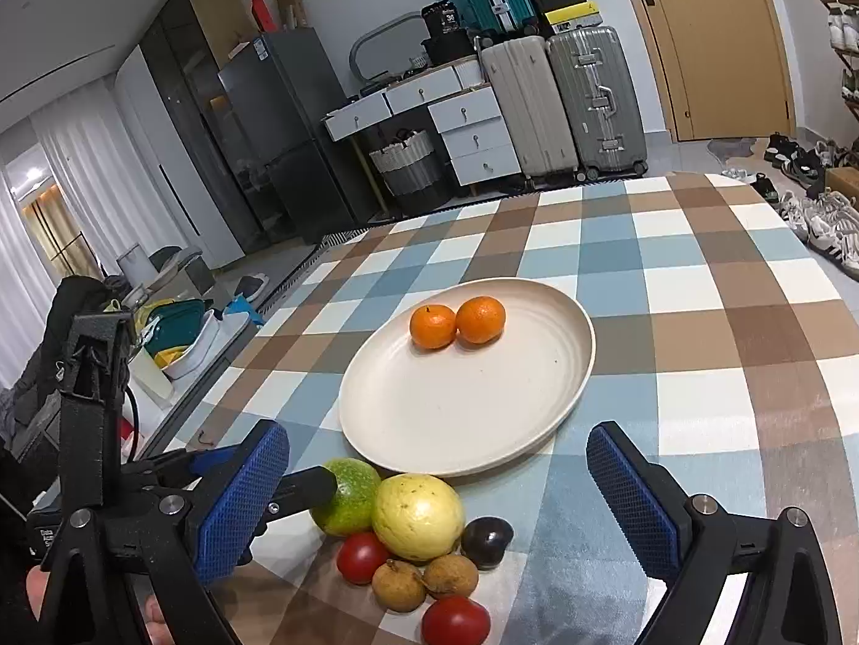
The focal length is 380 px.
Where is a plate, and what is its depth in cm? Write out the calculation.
Position in the image: (463, 408)
Endpoints: (347, 439), (589, 318)
Apparent span = √((589 - 347)² + (439 - 318)²) = 271 px
Real span ≈ 20.1 cm
Distance = focal length × real span / apparent span = 380 × 20.1 / 271 = 28.2 cm
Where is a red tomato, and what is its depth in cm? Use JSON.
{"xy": [456, 624], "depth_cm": 13.2}
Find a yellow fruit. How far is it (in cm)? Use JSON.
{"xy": [418, 514], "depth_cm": 17.4}
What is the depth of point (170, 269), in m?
1.347
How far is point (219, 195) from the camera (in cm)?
296.5
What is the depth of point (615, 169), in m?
1.740
